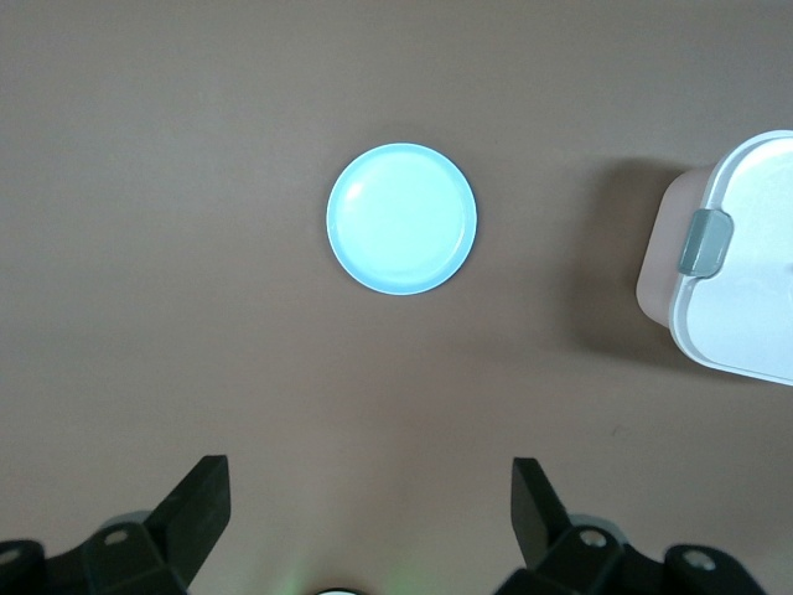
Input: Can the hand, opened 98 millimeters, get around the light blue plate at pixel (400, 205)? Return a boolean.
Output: false
